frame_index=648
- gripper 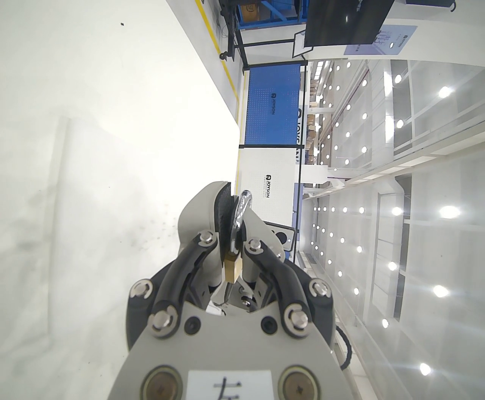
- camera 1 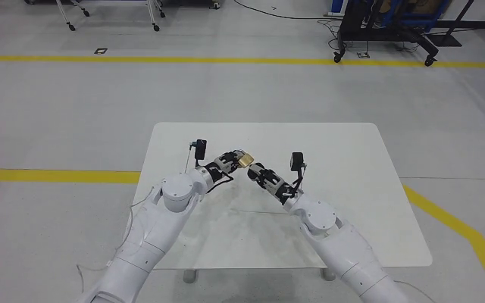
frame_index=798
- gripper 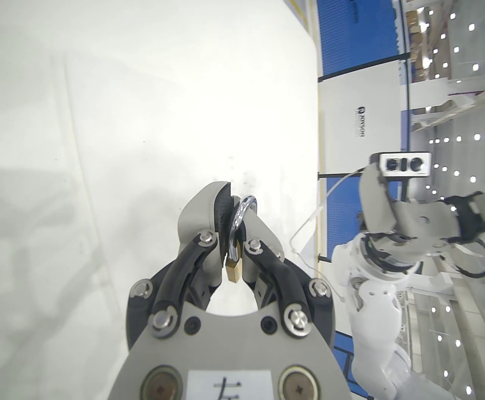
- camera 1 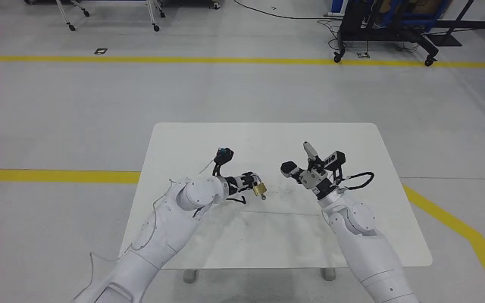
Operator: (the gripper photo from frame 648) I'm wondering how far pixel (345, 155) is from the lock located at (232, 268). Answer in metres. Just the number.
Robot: 6.16
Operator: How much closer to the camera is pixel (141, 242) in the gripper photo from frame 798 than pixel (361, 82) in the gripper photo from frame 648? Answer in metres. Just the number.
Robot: 4.23
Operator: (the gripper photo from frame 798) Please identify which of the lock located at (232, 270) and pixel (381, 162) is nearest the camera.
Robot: lock located at (232, 270)
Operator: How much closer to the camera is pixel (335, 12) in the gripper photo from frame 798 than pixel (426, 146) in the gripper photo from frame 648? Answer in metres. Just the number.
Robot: 0.98
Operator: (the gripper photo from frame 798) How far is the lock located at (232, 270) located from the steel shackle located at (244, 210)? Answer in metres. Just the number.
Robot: 0.04
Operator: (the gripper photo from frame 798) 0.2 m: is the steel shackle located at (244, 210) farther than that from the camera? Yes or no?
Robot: No.
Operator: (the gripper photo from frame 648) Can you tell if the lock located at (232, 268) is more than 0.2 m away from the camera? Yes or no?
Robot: No.
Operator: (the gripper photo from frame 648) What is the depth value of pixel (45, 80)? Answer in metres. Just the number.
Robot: 0.13
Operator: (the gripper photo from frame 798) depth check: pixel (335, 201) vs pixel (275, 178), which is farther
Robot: pixel (335, 201)
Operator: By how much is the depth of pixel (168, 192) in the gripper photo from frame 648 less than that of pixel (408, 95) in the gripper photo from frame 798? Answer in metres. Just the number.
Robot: 1.59
